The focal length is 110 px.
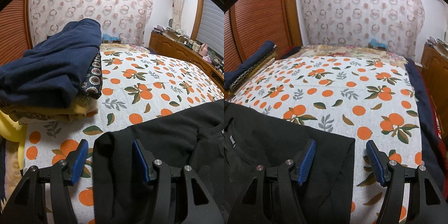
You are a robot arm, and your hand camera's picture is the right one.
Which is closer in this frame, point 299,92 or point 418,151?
point 418,151

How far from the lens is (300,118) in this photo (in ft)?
0.55

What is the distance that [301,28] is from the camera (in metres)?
1.69

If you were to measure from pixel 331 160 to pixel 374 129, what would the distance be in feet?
0.24

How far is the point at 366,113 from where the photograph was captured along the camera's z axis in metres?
0.16

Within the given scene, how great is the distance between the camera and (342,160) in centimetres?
10.9

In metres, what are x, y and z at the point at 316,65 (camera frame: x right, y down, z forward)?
(-0.059, -0.138, 0.294)

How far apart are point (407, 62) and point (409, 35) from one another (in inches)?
36.77

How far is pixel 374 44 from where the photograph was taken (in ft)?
4.91

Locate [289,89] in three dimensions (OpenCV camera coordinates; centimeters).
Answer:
(-10.7, -5.3, 22.8)

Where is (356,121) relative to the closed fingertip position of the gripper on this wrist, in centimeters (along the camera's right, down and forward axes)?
(2.3, -2.6, 2.7)

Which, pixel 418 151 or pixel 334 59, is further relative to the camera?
pixel 334 59

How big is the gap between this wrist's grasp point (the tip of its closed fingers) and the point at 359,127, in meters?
0.04

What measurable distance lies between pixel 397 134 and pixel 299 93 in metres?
0.20

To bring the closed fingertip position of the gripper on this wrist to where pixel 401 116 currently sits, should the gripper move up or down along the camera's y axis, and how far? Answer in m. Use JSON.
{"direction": "up", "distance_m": 0.033}

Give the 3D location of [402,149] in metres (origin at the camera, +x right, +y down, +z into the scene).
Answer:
(0.089, 0.051, 0.115)

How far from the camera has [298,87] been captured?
0.23 metres

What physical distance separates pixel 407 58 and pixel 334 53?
0.93 m

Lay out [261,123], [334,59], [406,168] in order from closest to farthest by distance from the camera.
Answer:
[406,168]
[261,123]
[334,59]

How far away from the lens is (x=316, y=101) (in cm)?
19.1

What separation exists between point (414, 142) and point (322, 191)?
138mm

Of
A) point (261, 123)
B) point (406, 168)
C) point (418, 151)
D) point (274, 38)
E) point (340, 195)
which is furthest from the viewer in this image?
point (274, 38)

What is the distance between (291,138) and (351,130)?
0.08 meters

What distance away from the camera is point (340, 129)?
0.15 metres

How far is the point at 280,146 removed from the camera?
11.9 cm

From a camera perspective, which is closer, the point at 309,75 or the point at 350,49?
the point at 309,75

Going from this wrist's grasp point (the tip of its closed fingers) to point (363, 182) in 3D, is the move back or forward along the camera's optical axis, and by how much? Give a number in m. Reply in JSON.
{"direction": "back", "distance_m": 0.030}
